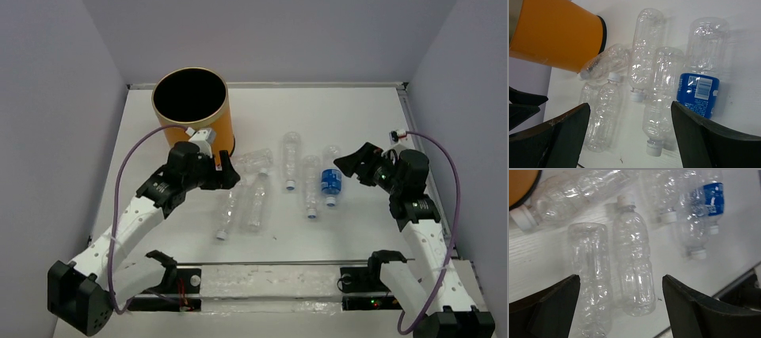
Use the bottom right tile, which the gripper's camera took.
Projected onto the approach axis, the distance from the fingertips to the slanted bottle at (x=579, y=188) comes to 6.7 inches.
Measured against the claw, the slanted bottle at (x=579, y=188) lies left.
